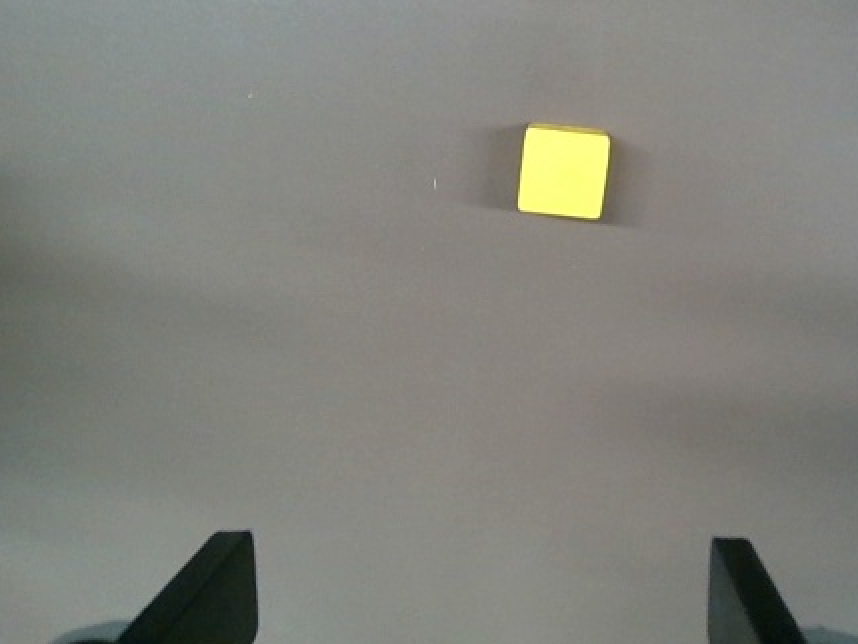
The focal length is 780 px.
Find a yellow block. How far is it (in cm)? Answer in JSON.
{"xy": [565, 157], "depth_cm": 45.5}
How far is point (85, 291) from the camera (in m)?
0.54
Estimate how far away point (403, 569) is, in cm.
58.4
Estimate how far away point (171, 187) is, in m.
0.52
